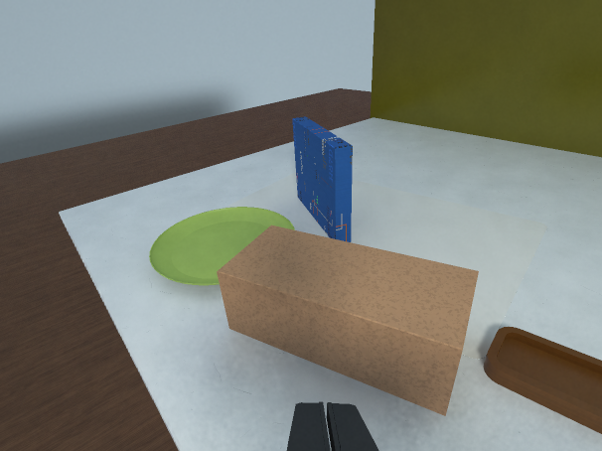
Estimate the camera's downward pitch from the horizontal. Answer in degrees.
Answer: 29 degrees
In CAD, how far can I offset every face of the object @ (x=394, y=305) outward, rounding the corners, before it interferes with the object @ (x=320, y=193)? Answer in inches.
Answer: 4 inches
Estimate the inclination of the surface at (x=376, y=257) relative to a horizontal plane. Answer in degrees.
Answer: 0 degrees
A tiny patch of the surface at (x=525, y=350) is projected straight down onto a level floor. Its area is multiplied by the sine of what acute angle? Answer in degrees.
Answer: 89 degrees
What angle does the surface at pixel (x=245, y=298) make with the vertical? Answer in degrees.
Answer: 0 degrees
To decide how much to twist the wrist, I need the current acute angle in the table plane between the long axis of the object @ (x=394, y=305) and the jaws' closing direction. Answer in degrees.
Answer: 29 degrees
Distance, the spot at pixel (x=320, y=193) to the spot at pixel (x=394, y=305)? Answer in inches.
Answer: 10 inches
